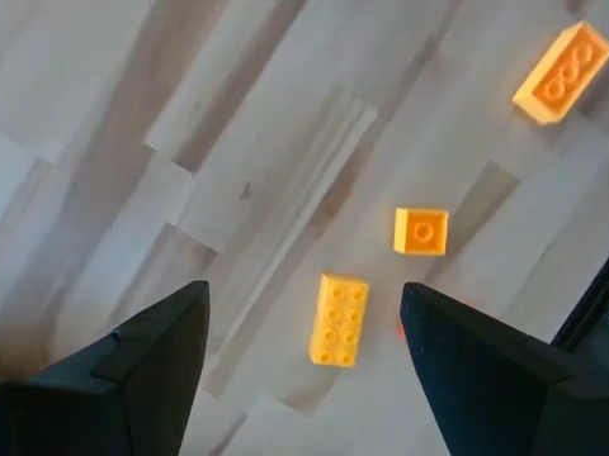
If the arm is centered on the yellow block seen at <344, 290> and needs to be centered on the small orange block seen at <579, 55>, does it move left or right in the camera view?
Right

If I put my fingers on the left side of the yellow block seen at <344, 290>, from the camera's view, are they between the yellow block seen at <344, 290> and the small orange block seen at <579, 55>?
No

